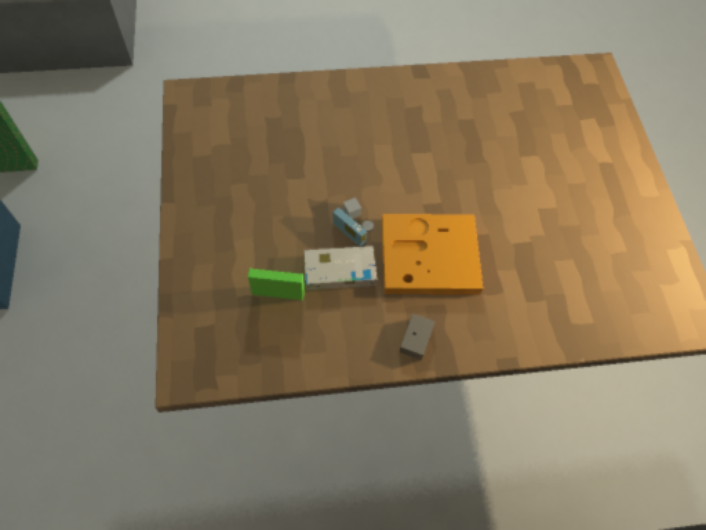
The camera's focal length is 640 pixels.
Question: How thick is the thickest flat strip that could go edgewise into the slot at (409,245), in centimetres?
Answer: 2

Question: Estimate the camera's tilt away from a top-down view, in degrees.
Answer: 28

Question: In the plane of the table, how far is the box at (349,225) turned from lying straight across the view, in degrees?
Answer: 44

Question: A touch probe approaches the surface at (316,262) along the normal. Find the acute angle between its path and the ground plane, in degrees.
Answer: 90

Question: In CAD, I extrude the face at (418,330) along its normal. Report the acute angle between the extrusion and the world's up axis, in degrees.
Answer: 1

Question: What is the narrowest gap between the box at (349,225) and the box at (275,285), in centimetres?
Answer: 13

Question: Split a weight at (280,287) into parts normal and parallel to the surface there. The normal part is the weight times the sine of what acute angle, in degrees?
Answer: 1

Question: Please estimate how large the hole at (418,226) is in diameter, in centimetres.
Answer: 4

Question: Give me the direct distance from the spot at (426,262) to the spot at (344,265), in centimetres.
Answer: 15

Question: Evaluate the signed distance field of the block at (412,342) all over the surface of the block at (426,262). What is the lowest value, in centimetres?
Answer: 5

